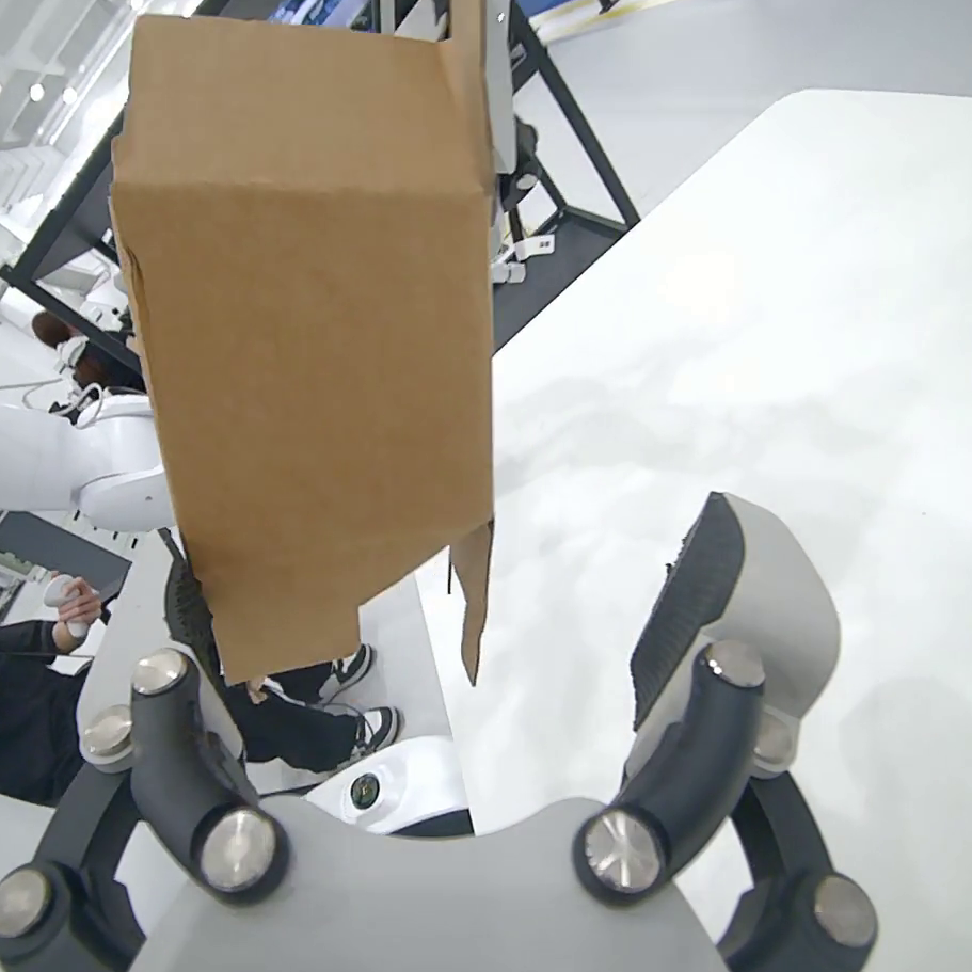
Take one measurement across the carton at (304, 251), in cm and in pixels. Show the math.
Real size ≈ 15.6 cm
Edges: (303, 26), (306, 664)
Size in the image = √((306 - 303)² + (664 - 26)²) = 638 px
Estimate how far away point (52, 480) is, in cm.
42.1
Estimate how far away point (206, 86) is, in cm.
9.8
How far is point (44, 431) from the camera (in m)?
0.412
